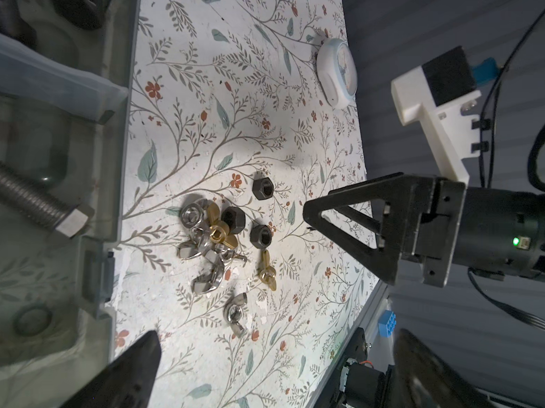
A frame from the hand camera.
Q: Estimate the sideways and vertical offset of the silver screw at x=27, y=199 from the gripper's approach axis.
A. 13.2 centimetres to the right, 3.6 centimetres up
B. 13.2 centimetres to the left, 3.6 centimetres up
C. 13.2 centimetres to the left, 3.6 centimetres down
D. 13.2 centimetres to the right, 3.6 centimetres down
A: B. 13.2 centimetres to the left, 3.6 centimetres up
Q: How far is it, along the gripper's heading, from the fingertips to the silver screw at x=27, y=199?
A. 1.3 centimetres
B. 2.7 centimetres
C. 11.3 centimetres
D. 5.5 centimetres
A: D. 5.5 centimetres
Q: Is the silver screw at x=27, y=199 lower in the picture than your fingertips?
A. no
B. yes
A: A. no
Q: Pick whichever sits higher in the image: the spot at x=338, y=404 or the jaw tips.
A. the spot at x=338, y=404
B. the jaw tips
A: B. the jaw tips
